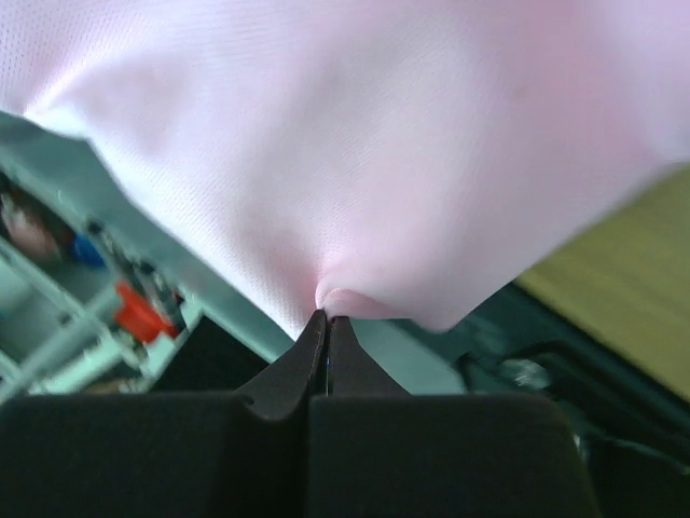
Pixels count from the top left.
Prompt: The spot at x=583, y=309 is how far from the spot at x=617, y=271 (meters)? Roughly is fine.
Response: ~0.03 m

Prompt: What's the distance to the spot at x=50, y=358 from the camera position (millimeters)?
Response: ~1728 mm

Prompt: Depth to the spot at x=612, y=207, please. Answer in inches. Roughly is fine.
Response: ~6 in

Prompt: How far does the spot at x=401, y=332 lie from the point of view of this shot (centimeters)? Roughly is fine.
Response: ~34 cm

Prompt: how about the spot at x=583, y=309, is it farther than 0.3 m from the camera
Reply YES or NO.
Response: NO

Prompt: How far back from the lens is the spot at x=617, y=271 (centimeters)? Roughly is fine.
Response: ~18 cm

